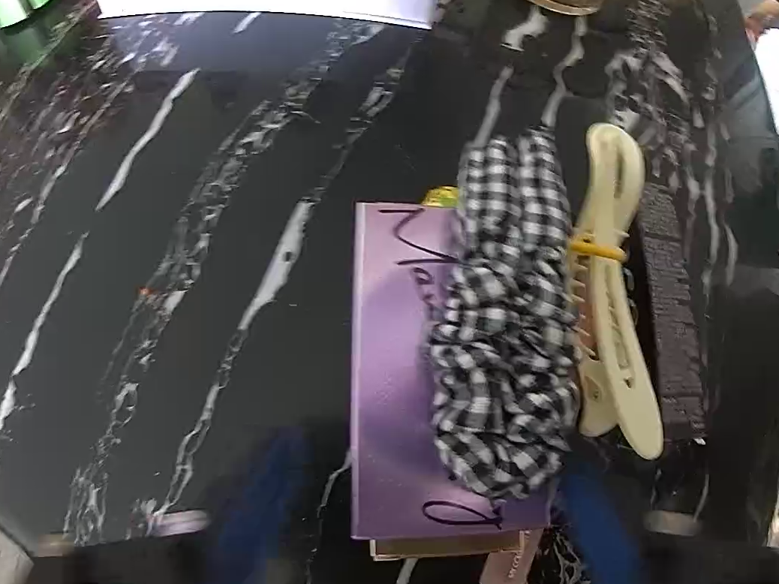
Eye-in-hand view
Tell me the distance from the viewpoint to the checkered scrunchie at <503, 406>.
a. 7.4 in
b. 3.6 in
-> b
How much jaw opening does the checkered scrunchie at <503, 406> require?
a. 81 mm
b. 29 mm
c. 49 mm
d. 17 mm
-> b
